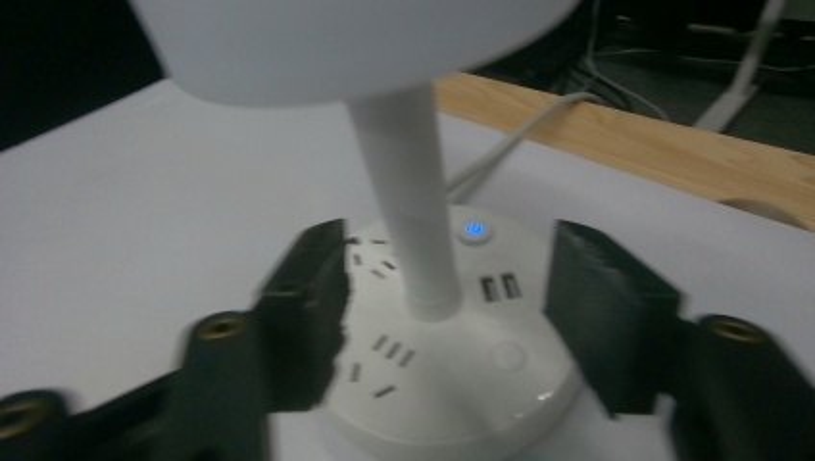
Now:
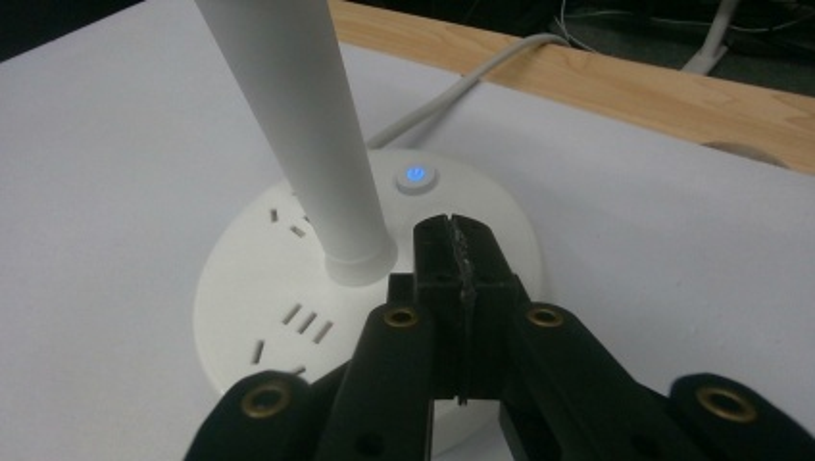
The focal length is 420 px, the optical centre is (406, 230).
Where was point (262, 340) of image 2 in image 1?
[358, 363]
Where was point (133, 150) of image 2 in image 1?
[220, 193]
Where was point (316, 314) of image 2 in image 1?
[399, 343]
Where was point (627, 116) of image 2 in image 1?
[654, 172]
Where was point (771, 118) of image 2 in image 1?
[789, 177]
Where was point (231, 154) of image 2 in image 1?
[305, 200]
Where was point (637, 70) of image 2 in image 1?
[663, 128]
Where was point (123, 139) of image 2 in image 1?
[211, 182]
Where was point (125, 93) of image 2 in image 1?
[208, 140]
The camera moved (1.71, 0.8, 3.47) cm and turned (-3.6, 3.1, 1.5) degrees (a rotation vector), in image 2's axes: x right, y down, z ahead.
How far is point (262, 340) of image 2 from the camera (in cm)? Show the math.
In image 1: (358, 363)
Lens distortion: small
Without the rotation = (358, 363) rotated by (3.6, -3.1, -1.5) degrees = (339, 337)
Shift in x = 339 − 262 = 77 px
Pixels from centre = 339 − 406 = -67 px
Depth = (focal length × move right − pixels from centre × move ahead) / shift = (420 × 1.71 − (-67) × 3.47) / 77 = (718.2 − (-232.49)) / 77 = 950.69 / 77 = 12.3 cm
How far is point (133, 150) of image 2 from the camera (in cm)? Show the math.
In image 1: (220, 193)
Lens distortion: small
Without the rotation = (220, 193) rotated by (3.6, -3.1, -1.5) degrees = (189, 170)
Shift in x = 189 − 133 = 56 px
Pixels from centre = 189 − 406 = -217 px
Depth = (focal length × move right − pixels from centre × move ahead) / shift = (420 × 1.71 − (-217) × 3.47) / 56 = (718.2 − (-752.99)) / 56 = 1471.19 / 56 = 26.3 cm
